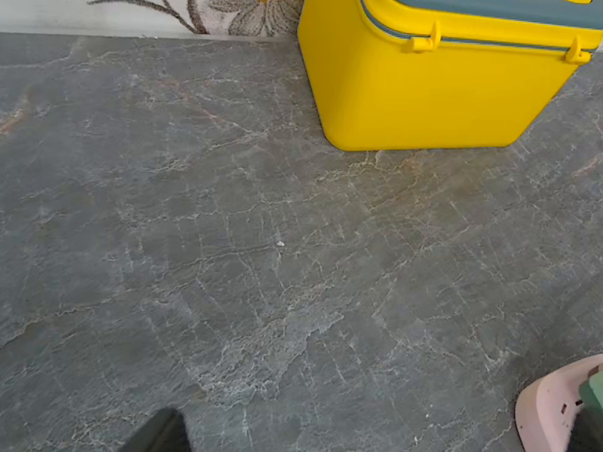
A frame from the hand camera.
The depth offset of the point at (336, 133) relative to the point at (252, 413) is nine centimetres.
The camera sees the point at (335, 175) at a depth of forty-one centimetres.
From the lens, the point at (582, 115) is about fifty-four centimetres away.
